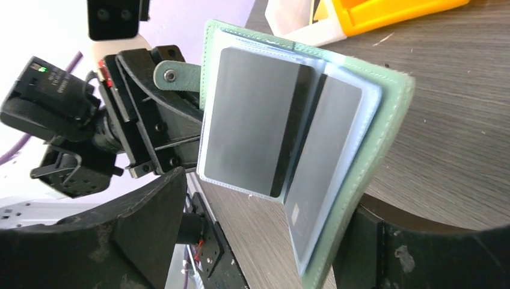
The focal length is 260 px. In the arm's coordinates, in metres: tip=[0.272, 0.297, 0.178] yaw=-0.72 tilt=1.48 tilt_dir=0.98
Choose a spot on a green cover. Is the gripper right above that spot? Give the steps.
Green cover: pixel (397, 103)
Spot straight below the gripper: (276, 182)
Offset right in the image ≈ 0.091 m
Offset up in the image ≈ -0.014 m (as if seen from straight overhead; perspective puts the point's pixel above the landing spot)
Image right, in the arm's axes = (cos(yaw), sin(yaw)) = (cos(-0.72), sin(-0.72)) = (0.752, -0.659)
Image up, in the arm's axes = (-sin(yaw), cos(yaw)) = (0.659, 0.752)
Move = offset right × image right + offset up × image up = 0.091 × (0.752, -0.659) + (-0.014) × (0.659, 0.752) = (0.059, -0.070) m
Goal = tip + move = (0.272, 0.297) + (0.059, -0.070) = (0.331, 0.227) m
Length of the move = √(0.059² + (-0.070)²) = 0.092 m
Lined up (within 0.02 m)? 0.092 ≥ 0.02, so no
